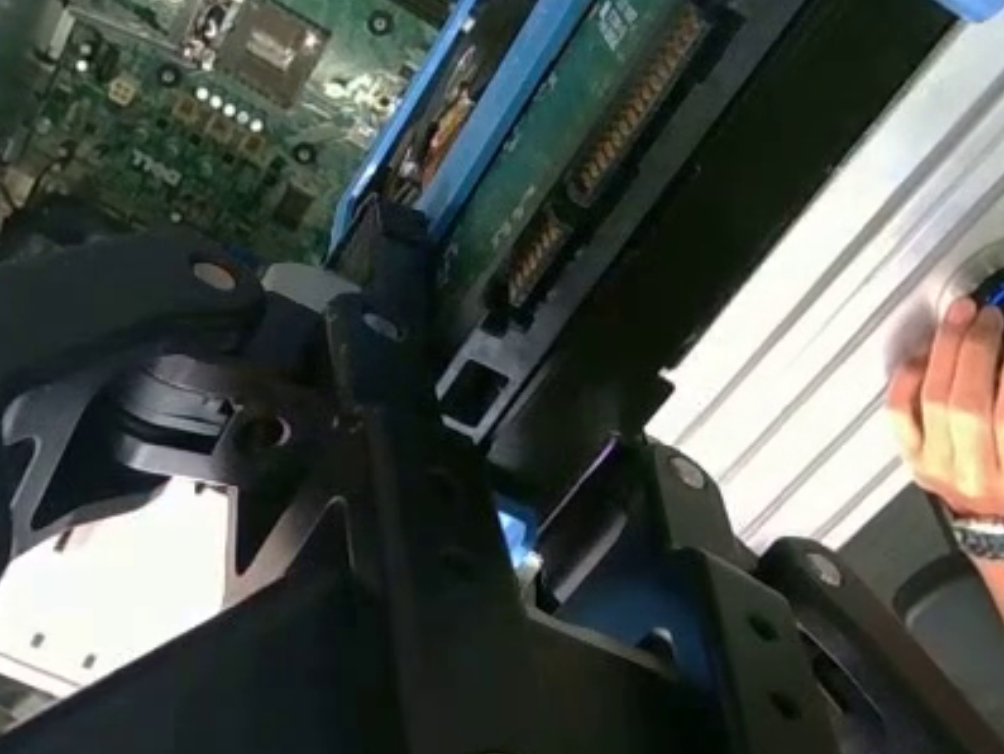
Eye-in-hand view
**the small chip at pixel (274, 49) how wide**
43 millimeters

